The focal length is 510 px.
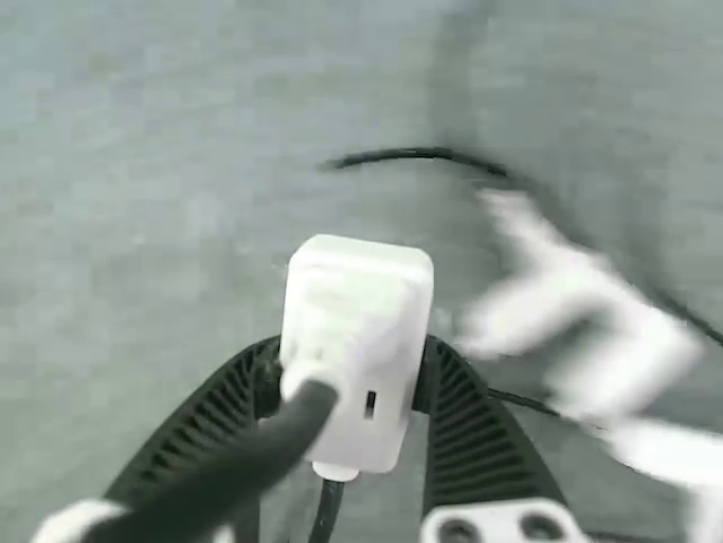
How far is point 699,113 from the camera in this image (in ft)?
0.791

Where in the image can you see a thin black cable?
(424, 153)

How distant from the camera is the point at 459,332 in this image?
0.227 m

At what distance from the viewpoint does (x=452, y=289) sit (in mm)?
228

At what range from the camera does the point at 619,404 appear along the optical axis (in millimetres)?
207

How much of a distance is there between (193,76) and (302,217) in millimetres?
78

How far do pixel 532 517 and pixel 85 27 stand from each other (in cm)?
25.1

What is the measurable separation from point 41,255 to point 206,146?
8.4 centimetres

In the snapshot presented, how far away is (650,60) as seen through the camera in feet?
0.786

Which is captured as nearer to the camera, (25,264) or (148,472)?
(148,472)

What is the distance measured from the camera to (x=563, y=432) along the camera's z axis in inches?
9.00

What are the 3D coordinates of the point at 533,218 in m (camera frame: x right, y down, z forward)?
(0.078, -0.021, 0.226)

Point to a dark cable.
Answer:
[243,451]

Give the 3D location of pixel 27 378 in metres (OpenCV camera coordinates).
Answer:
(-0.139, 0.047, 0.218)

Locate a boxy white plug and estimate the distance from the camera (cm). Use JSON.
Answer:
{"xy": [359, 307], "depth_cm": 11.5}

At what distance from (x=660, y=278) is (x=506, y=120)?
10.2cm

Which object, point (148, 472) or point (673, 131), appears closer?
point (148, 472)

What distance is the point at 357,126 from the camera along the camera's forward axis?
229 mm

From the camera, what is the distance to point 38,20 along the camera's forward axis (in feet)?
0.735
